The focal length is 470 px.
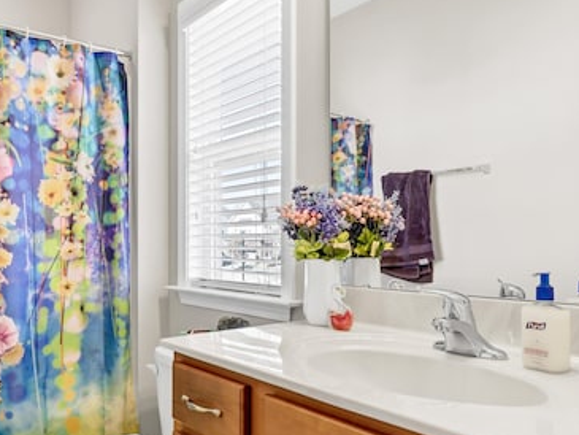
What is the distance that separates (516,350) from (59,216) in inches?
63.8

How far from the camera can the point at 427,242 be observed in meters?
1.30

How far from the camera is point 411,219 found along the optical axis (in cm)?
134

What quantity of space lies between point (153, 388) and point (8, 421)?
0.61 metres

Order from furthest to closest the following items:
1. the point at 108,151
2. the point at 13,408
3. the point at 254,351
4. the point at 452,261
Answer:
the point at 108,151 → the point at 13,408 → the point at 452,261 → the point at 254,351

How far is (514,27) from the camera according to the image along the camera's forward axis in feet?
3.85

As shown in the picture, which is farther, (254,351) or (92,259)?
(92,259)

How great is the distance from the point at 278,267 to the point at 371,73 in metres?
0.67

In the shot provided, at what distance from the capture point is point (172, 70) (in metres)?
2.11

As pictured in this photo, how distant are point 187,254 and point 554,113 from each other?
54.3 inches

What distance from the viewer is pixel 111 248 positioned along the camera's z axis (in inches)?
76.0

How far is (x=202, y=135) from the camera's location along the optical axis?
6.42 feet

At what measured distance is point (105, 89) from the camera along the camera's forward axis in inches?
77.8

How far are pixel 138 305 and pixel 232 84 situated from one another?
1.00 metres

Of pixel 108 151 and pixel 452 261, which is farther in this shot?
pixel 108 151

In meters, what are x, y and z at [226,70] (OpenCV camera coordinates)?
(-0.26, -0.57, 1.85)

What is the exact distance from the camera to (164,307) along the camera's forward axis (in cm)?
206

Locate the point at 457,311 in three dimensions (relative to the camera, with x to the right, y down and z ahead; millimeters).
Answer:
(351, 207, 1060)

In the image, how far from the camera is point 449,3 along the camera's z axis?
130 centimetres

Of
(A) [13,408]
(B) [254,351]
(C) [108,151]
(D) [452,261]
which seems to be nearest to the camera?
(B) [254,351]

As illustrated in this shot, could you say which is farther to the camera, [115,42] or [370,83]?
[115,42]

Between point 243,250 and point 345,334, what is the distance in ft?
2.11

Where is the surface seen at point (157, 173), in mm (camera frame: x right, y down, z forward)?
(-603, -195, 2070)
